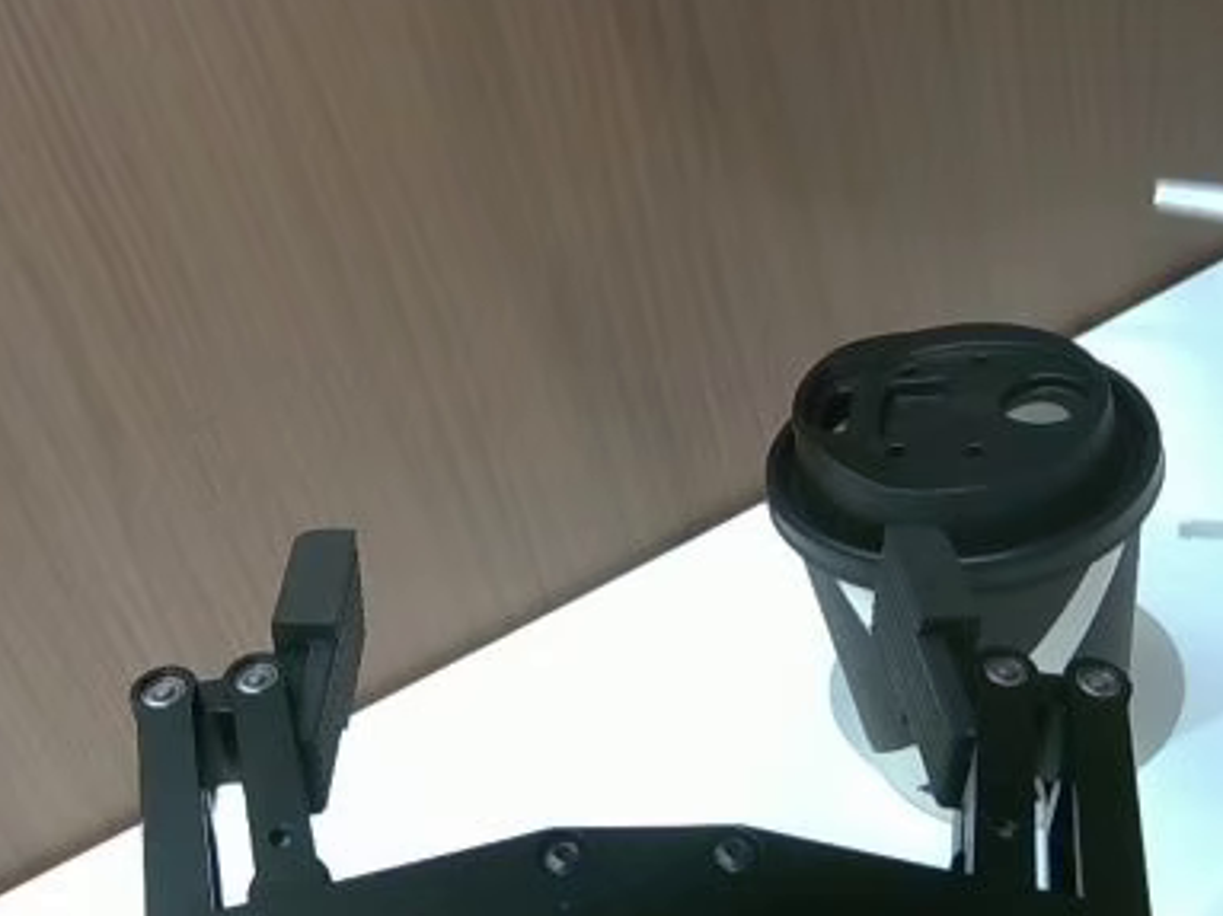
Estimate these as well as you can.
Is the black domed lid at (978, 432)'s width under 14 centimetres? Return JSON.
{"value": true}
